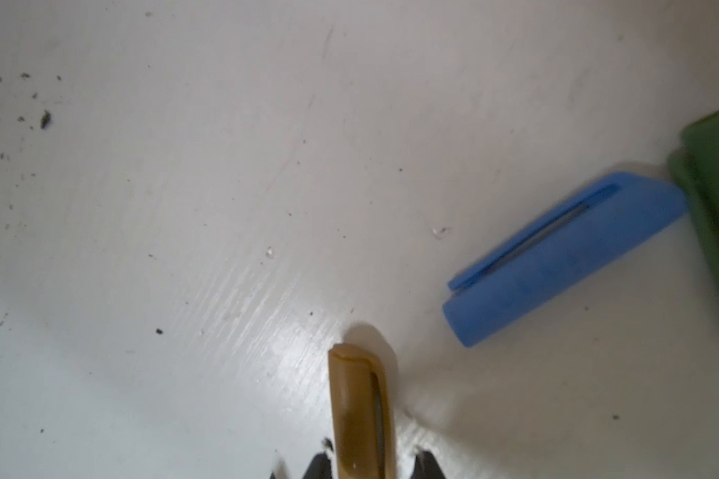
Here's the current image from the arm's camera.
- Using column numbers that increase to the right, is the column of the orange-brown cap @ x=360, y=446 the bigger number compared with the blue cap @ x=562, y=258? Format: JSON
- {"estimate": "no"}
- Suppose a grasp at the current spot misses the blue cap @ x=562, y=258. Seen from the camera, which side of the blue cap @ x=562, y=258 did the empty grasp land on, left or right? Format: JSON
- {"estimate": "left"}
